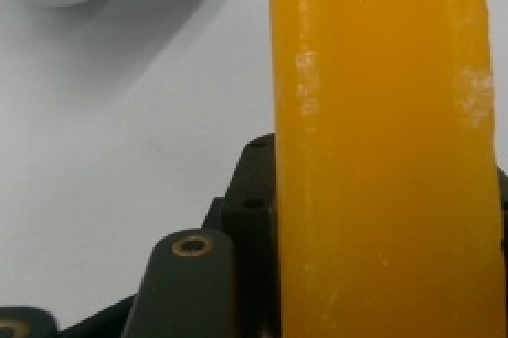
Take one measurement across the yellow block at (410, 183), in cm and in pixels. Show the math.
Actual size ≈ 3.4 cm
Edge pixels: (280, 188), (496, 181)
Apparent size = √((496 - 280)² + (188 - 181)²) = 216 px
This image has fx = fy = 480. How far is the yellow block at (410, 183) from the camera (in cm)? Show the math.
Depth = focal length · actual size / apparent size = 480 · 3.4 / 216 = 7.6 cm
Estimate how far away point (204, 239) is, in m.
0.079
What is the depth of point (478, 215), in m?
0.075
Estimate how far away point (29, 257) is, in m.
0.186
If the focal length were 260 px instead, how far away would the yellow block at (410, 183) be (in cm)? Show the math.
Depth = focal length · actual size / apparent size = 260 · 3.4 / 216 = 4.1 cm
